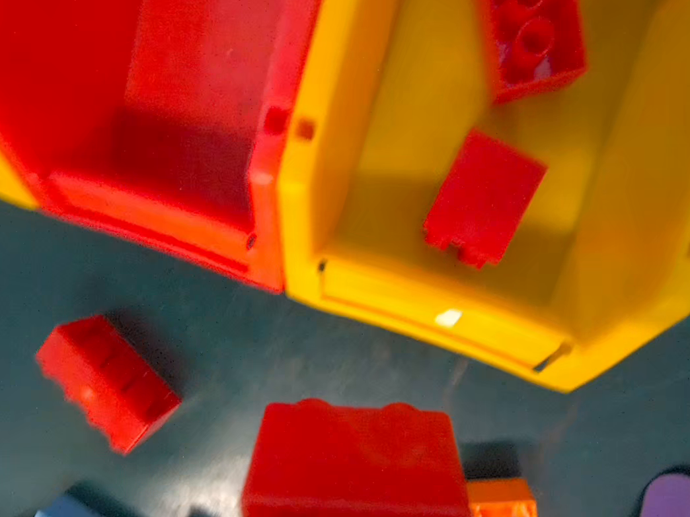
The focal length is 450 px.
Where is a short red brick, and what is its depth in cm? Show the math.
Location: (482, 197)
Opposite edges: (444, 182), (520, 221)
Size in the image = √((520 − 444)² + (221 − 182)²) = 85 px
Real size ≈ 3.1 cm
Depth = focal length × real size / size in the image = 450 × 3.1 / 85 = 16.4 cm
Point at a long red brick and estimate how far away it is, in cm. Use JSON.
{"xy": [526, 10], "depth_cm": 16.6}
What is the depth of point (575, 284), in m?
0.18
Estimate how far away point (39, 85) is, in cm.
17.0
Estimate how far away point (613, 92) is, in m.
0.18
